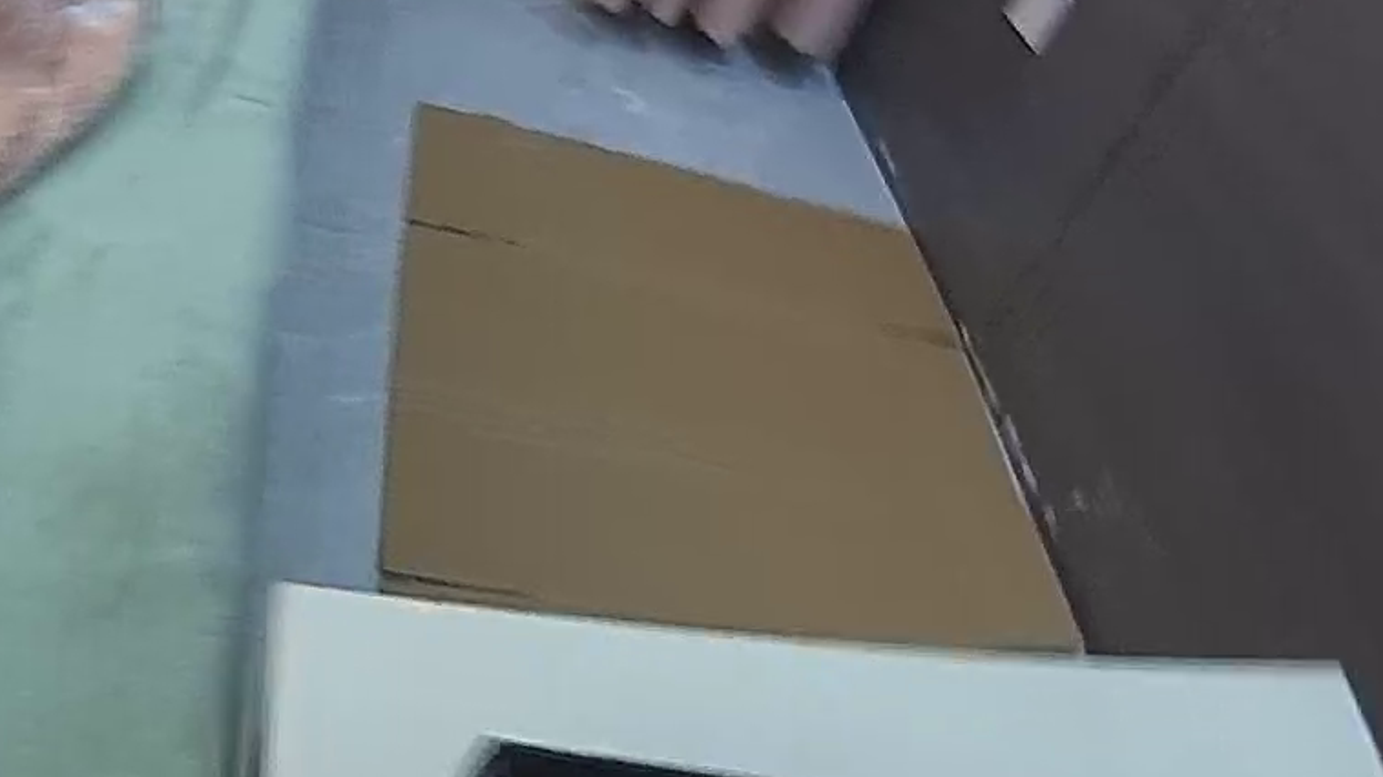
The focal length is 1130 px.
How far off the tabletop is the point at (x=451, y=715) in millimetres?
0

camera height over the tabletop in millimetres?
248

